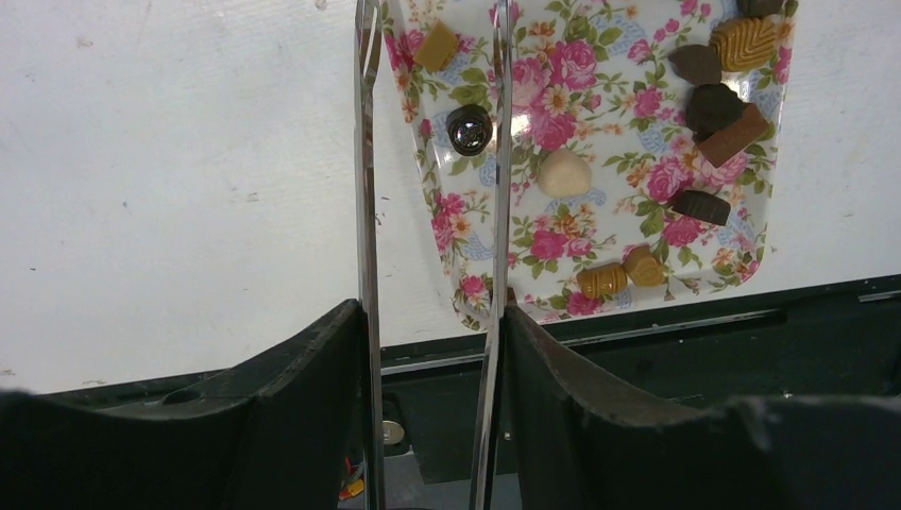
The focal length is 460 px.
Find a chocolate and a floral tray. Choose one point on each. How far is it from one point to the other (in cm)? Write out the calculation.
Chocolate: pixel (693, 58), depth ≈ 25.0 cm
Floral tray: pixel (598, 89), depth ≈ 26.8 cm
Difference in the image plane ≈ 4.8 cm
Depth difference = 26.8 − 25.0 = 1.8 cm
Total distance = √(difference in the image plane² + depth difference²) = √(4.8² + 1.8²) = 5.1 cm
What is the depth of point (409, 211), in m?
0.310
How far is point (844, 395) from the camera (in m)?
0.393
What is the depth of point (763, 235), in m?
0.301
